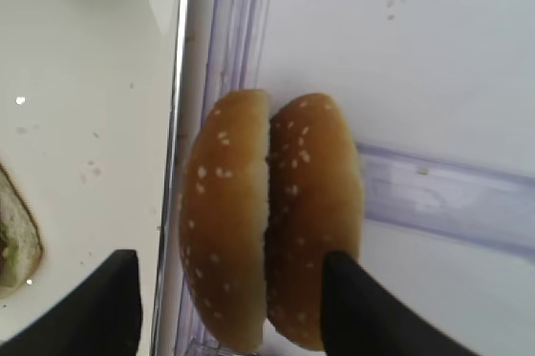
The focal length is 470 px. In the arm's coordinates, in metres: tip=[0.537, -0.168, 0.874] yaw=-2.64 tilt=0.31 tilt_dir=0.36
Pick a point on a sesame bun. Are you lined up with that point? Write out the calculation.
Sesame bun: at (224, 208)
Where the gripper would land: (236, 277)
Gap right in the image ≈ -0.006 m
Gap up in the image ≈ 0.017 m
Image right, in the arm's axes = (cos(yaw), sin(yaw)) = (cos(-2.64), sin(-2.64)) = (-0.877, -0.481)
Image up, in the arm's axes = (-sin(yaw), cos(yaw)) = (0.481, -0.877)
Move = gap right * image right + gap up * image up = -0.006 * (-0.877, -0.481) + 0.017 * (0.481, -0.877) = (0.013, -0.012) m
New position = tip + move = (0.537, -0.168) + (0.013, -0.012) = (0.550, -0.180) m
Distance to move = sqrt(0.013^2 + (-0.012)^2) = 0.018 m
Lined up (within 0.02 m)? 0.018 < 0.02, so yes
